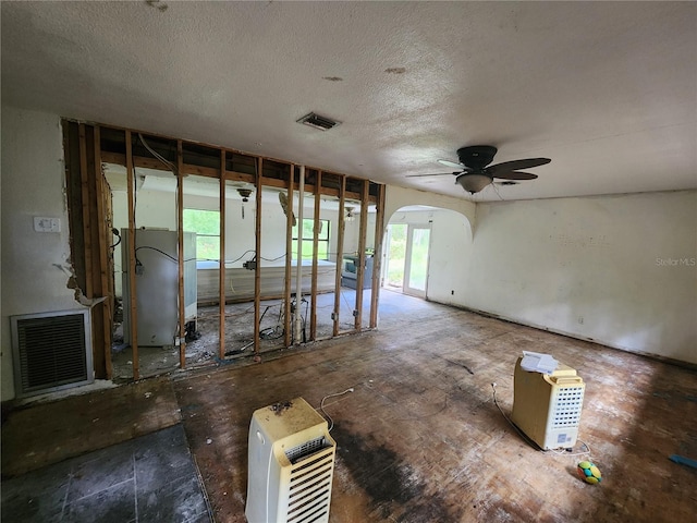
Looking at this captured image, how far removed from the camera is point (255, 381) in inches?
123

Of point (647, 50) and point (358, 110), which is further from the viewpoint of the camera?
point (358, 110)

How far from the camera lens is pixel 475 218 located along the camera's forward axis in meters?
6.53

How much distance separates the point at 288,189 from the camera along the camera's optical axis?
3.78 m

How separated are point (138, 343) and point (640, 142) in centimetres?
576

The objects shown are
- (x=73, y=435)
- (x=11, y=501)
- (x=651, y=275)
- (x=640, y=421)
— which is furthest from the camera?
(x=651, y=275)

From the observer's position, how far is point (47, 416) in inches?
94.1

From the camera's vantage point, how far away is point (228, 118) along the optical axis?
7.68 feet

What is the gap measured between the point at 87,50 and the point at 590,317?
6846mm

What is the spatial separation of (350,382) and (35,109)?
375 cm

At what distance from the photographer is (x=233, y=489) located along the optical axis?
1.80 meters

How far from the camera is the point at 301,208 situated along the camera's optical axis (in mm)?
3738

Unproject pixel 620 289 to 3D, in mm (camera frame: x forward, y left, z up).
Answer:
(4629, -4408, -451)

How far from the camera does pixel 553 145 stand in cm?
256

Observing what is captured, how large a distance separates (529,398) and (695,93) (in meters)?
2.29

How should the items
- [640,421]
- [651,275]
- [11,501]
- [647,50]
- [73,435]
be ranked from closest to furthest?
[647,50] < [11,501] < [73,435] < [640,421] < [651,275]

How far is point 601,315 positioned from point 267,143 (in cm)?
585

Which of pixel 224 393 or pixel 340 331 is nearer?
pixel 224 393

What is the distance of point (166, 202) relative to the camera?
6109 millimetres

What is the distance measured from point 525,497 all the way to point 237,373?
9.27 feet

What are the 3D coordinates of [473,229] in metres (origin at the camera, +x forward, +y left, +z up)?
(6.54, -2.86, 0.74)

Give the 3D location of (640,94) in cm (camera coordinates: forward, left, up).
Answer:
(166, -170, 97)

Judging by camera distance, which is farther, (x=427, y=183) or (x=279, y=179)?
(x=427, y=183)
